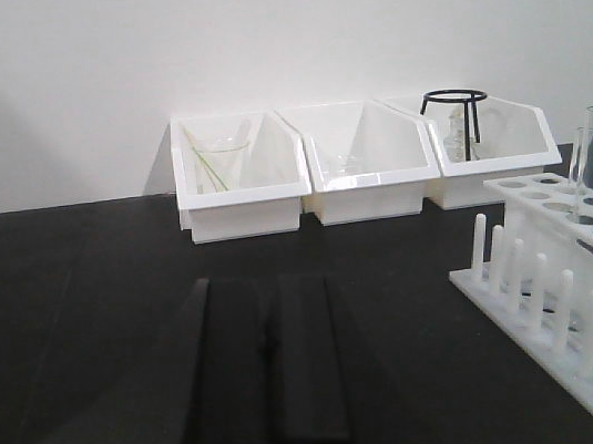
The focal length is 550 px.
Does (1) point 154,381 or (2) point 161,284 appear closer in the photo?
(1) point 154,381

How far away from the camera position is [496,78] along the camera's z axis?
35.29 inches

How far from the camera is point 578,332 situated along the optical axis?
42.5 centimetres

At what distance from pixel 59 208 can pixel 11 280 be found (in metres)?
0.228

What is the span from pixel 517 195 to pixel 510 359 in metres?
0.136

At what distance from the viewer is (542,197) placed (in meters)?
0.471

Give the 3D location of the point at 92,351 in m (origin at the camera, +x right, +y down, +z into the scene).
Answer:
(-0.171, 0.108, 0.462)

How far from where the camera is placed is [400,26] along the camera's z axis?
827mm

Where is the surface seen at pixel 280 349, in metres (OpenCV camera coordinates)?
(-0.003, 0.020, 0.090)

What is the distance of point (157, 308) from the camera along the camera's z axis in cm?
51.9

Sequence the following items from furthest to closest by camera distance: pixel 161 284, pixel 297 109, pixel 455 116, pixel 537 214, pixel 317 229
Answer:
1. pixel 297 109
2. pixel 455 116
3. pixel 317 229
4. pixel 161 284
5. pixel 537 214

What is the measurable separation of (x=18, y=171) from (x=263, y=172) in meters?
0.354

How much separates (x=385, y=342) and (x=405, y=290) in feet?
0.289

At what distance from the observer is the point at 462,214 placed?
696 millimetres

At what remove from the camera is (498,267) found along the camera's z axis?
0.501 metres

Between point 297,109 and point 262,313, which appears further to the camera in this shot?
point 297,109

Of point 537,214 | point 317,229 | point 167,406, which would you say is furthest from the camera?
point 317,229

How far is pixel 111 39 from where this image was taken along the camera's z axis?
0.735m

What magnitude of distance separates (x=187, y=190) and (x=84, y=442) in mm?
556

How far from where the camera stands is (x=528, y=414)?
0.380 m

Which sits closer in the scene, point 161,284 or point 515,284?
point 515,284

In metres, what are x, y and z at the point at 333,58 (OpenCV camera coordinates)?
(0.055, -0.248, 0.820)

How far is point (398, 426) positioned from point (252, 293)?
0.138 feet
